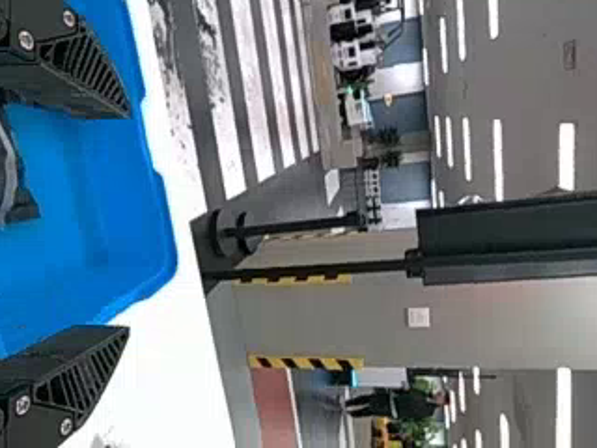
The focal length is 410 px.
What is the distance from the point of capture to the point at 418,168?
12.51 metres

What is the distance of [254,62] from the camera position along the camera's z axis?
3.58 m

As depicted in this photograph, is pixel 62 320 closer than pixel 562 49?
Yes

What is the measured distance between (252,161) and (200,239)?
116.6 cm

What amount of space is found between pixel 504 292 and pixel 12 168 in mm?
2528

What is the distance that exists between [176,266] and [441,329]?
233.9 cm

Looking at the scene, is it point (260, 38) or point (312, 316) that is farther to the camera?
point (260, 38)

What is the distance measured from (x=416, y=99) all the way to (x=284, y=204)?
31.579 ft

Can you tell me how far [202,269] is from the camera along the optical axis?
7.683 ft

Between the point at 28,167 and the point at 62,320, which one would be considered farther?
the point at 28,167

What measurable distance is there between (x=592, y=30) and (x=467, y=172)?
15.450 feet

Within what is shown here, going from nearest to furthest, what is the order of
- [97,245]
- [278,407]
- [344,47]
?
[97,245] < [278,407] < [344,47]

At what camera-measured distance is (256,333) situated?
2.75 metres

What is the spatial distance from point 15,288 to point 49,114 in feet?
0.59

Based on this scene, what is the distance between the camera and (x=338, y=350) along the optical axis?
8.710 ft

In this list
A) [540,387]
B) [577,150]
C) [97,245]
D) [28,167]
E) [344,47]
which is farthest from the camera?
[344,47]

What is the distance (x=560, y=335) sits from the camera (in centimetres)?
235.8

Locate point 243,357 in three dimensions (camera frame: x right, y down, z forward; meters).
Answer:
(-0.383, 0.920, 2.762)

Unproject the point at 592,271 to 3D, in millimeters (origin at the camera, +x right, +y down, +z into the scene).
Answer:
(1140, 186, 1635)

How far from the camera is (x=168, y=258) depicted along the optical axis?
452 millimetres

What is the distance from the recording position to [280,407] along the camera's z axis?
10.328ft

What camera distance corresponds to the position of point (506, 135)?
5.71 metres

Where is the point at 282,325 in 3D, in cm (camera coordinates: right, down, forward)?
(-11.1, 67.9, 269.5)
